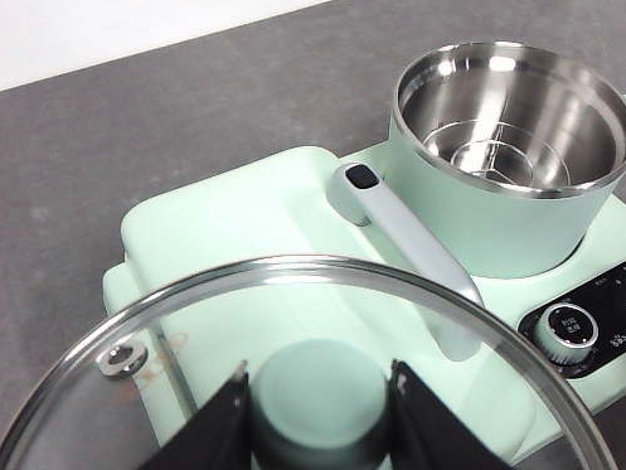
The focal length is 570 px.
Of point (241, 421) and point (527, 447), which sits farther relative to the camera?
point (527, 447)

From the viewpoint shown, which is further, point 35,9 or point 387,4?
point 387,4

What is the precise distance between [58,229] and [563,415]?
0.438m

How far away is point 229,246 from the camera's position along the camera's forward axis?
1.208ft

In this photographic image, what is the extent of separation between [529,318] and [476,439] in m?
0.304

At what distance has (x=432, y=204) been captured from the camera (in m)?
0.368

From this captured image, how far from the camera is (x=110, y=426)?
0.167 m

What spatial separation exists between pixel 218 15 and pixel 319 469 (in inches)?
26.37

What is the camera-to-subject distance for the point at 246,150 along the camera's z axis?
22.03 inches

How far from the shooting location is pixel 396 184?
398 mm

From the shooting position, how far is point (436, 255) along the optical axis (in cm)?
31.5

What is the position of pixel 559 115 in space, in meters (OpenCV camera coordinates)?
(0.183, -0.089, 0.425)

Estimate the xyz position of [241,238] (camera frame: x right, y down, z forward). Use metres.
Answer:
(-0.047, 0.002, 0.372)

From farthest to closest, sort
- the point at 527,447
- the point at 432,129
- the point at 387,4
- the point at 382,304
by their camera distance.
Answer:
the point at 387,4
the point at 432,129
the point at 527,447
the point at 382,304

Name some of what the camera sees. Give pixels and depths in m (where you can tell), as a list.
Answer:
- glass lid (160, 362)
- mint steamer pot (513, 153): 0.441 m

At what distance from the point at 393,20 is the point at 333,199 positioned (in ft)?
1.386

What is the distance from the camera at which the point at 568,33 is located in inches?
27.78

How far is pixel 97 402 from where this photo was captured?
167mm
